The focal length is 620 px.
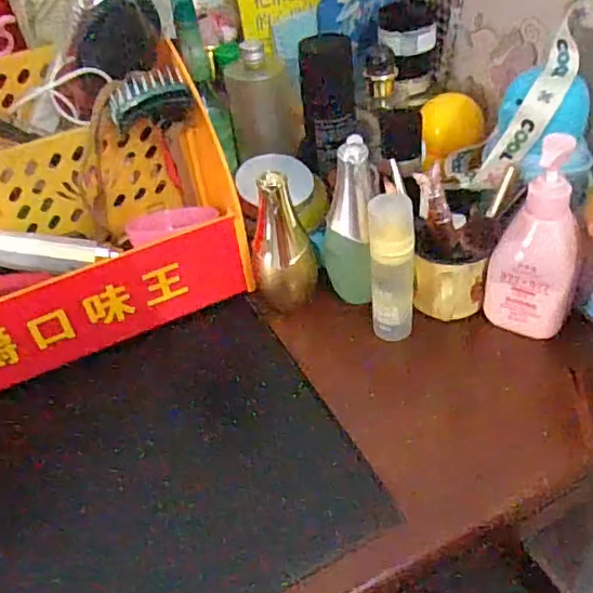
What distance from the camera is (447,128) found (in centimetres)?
59.8

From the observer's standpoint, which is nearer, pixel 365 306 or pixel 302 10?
pixel 365 306

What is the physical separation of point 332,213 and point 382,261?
6.6 cm

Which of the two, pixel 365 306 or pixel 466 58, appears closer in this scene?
pixel 365 306

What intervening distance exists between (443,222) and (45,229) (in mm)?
365

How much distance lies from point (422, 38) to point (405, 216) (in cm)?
24.3

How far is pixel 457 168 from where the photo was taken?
0.585 metres

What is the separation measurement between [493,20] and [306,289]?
30.2 centimetres

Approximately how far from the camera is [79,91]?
0.558 meters

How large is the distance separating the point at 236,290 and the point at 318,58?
0.234 meters

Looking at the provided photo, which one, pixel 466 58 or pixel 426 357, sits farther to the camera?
pixel 466 58

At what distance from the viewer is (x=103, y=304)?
536mm

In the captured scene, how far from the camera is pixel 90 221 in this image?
590mm

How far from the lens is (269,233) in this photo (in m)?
0.530

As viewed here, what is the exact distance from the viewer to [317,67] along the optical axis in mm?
587

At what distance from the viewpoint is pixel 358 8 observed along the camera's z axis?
65.2cm

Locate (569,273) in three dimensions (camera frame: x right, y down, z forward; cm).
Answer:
(21.2, -1.8, 47.8)

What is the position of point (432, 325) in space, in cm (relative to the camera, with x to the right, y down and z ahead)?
(12.4, 2.6, 56.0)

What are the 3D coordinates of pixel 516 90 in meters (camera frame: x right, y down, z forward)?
(0.175, -0.164, 0.489)

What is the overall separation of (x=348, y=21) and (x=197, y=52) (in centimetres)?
17.7

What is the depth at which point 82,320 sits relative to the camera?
53.6 centimetres
